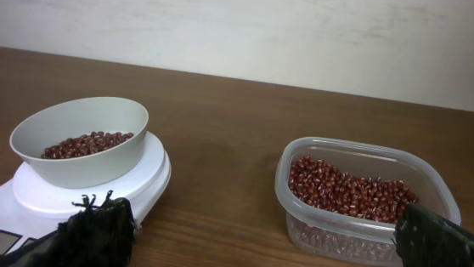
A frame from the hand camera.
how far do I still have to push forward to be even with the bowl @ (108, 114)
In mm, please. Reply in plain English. 230 millimetres or so.
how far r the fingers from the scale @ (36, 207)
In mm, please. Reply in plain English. The scale @ (36, 207) is 270 millimetres away.
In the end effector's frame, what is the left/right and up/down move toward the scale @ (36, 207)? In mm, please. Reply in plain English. You'd move 215 millimetres left and 111 millimetres down.
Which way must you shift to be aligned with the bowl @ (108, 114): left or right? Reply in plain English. Pretty sure it's left.
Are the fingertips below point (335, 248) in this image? No.
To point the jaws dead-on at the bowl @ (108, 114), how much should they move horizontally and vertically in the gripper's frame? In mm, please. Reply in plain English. You'd move 198 millimetres left and 68 millimetres down.
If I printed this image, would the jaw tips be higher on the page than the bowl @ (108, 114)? No.
